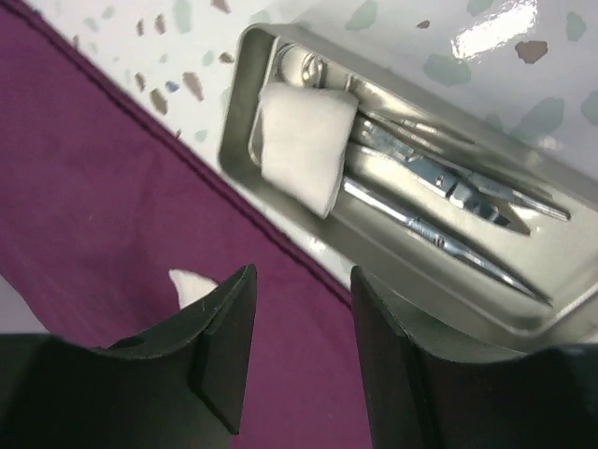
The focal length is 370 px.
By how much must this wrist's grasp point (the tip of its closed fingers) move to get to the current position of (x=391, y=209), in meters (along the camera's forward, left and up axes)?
(0.046, -0.047, 0.029)

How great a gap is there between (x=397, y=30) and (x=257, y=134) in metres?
0.100

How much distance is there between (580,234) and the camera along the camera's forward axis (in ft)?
0.520

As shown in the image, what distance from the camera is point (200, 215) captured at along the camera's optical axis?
286mm

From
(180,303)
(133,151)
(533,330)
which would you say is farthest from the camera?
(180,303)

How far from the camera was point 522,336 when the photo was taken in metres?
0.192

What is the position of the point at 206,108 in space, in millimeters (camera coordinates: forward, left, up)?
(243, 66, 81)

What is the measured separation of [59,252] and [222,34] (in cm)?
41.0

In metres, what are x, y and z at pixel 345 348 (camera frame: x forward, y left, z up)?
(0.266, -0.028, -0.086)

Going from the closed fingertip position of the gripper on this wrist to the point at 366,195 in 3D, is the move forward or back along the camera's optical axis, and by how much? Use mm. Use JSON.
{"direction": "forward", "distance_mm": 51}

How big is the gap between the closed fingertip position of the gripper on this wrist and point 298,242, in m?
0.102

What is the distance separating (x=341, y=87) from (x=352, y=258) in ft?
0.292

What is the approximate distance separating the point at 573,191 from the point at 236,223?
0.200 metres

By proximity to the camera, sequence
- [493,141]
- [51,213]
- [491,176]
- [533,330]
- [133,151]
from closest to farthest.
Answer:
[493,141], [491,176], [533,330], [133,151], [51,213]

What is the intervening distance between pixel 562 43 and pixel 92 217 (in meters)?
0.415

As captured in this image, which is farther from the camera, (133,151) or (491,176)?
(133,151)

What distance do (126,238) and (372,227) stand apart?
0.879 ft

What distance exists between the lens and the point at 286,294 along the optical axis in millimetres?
275

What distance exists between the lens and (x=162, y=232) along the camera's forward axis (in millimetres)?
328

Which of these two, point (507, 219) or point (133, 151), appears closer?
point (507, 219)

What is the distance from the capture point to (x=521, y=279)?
18.0 cm

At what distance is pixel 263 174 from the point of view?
221 mm

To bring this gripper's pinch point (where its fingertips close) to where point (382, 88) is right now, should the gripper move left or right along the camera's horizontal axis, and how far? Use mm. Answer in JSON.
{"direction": "right", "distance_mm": 32}

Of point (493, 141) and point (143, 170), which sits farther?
point (143, 170)

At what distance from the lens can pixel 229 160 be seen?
0.221 meters

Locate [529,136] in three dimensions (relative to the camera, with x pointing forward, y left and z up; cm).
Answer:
(15.4, -9.4, 4.0)

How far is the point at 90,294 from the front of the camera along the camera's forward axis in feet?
1.606
